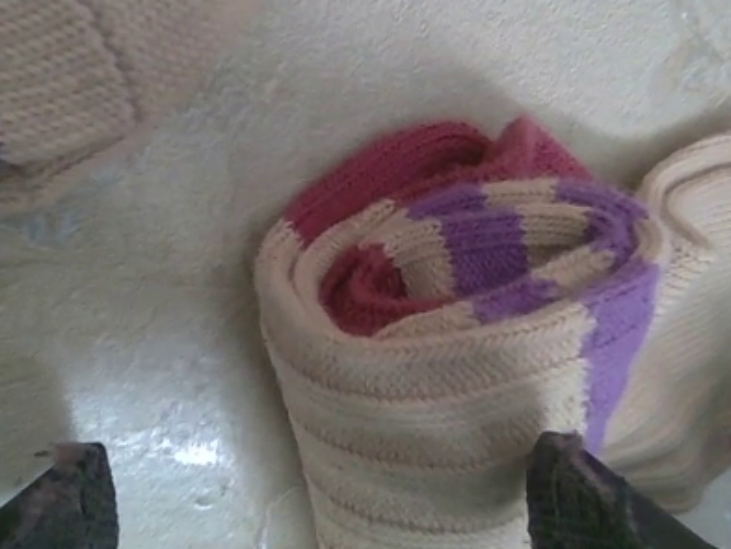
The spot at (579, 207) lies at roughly 10.6 centimetres from the camera.
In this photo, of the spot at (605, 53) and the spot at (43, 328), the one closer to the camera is the spot at (43, 328).
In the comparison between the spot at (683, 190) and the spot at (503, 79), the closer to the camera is the spot at (503, 79).
